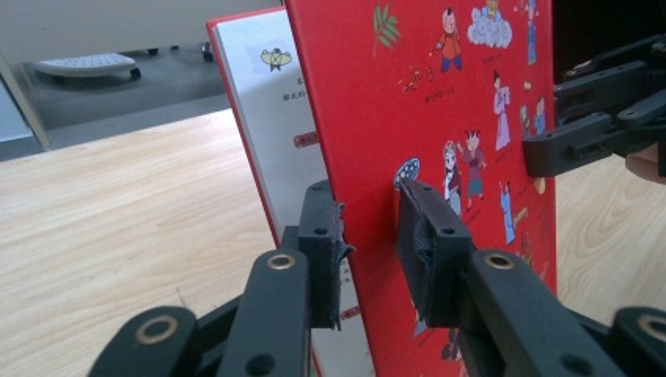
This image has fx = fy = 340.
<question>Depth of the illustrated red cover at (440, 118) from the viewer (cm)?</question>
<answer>11.9 centimetres</answer>
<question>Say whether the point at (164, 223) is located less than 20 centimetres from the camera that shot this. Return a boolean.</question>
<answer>false</answer>
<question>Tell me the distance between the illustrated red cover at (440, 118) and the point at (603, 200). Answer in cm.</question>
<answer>47.7 centimetres</answer>
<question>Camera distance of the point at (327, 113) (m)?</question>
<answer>0.084 metres</answer>
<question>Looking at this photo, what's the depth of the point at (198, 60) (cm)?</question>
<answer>202.5 centimetres</answer>
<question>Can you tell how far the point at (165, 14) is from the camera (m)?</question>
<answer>1.313 metres</answer>
